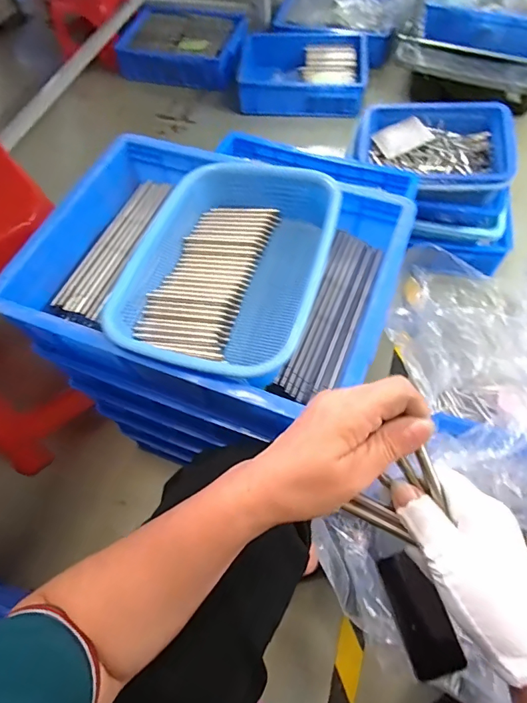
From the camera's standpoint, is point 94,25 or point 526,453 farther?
point 94,25

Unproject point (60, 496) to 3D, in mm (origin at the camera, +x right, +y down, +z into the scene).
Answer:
(-429, 306, 917)

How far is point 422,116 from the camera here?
0.964m

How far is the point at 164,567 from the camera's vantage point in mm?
302

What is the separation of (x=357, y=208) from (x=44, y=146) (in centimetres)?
139.7

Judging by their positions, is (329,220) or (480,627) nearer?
(480,627)

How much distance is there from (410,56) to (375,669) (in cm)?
154.7

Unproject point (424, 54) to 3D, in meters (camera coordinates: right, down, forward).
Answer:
(0.479, -0.885, 1.292)

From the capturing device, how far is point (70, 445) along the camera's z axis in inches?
36.06

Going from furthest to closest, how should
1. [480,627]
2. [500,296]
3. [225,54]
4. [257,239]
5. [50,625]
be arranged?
[225,54]
[500,296]
[257,239]
[50,625]
[480,627]

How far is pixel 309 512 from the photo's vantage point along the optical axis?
271 millimetres

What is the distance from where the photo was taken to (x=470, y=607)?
9.84 inches

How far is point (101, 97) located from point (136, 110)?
0.388 feet

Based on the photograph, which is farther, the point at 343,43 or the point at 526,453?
the point at 343,43

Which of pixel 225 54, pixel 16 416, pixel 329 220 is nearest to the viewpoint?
pixel 329 220

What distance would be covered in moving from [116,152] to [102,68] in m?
1.198

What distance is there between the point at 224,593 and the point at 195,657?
2.12 inches

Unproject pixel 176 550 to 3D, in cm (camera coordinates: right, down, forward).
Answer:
(-5.9, 13.6, 29.6)

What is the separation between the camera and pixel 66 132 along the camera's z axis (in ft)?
4.954

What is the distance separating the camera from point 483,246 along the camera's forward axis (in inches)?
39.71

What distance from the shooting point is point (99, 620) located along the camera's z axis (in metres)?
0.302

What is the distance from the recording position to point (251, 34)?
149.0 centimetres

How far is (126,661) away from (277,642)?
0.479m
